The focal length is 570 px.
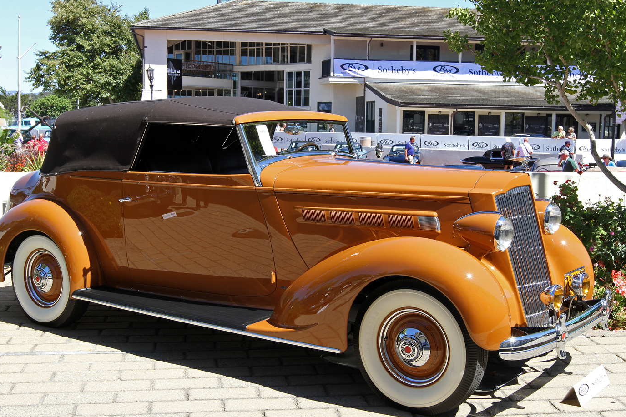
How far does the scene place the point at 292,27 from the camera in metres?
36.4

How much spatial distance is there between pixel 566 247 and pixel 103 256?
11.5 feet

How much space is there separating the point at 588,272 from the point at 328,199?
6.52ft

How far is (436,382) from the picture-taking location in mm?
3167

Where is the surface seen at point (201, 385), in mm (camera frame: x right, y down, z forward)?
(-709, 1131, 3622)

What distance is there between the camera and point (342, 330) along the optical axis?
3352 millimetres

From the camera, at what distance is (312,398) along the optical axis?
3.48m

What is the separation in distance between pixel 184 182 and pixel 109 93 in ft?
131

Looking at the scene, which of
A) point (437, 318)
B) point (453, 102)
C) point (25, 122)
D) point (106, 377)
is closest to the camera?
point (437, 318)

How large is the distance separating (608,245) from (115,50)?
4256 cm

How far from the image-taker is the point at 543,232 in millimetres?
3949

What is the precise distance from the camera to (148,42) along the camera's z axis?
34519 millimetres

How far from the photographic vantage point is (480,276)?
3078 millimetres

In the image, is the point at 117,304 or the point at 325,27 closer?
the point at 117,304

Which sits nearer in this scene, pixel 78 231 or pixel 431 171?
pixel 431 171

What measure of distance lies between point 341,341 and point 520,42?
444cm

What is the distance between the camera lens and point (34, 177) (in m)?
5.06

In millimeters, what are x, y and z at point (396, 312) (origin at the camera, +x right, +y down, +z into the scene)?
(475, 593, 3259)

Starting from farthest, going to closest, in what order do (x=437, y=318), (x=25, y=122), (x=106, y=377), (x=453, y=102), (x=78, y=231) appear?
(x=25, y=122) > (x=453, y=102) > (x=78, y=231) > (x=106, y=377) > (x=437, y=318)

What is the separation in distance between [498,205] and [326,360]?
56.9 inches

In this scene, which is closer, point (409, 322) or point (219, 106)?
point (409, 322)

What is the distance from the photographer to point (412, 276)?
122 inches

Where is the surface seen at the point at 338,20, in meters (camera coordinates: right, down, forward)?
(1.69, -12.58, 38.17)
